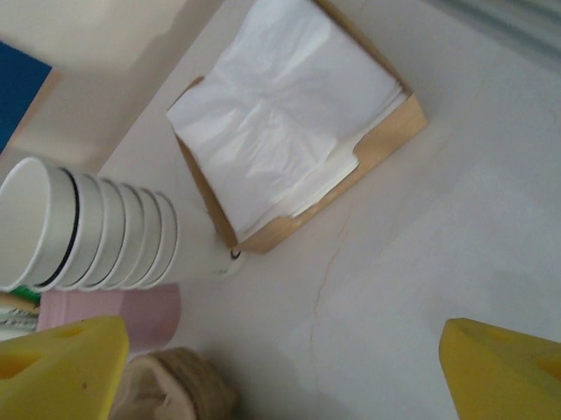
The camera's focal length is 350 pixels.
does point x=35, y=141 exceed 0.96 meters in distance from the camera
No.
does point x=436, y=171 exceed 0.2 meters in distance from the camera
Yes.
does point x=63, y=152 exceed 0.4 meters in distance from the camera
Yes.
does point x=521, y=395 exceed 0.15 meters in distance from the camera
No.
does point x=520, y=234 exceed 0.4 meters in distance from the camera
No.
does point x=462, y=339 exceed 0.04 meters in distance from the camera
Yes.
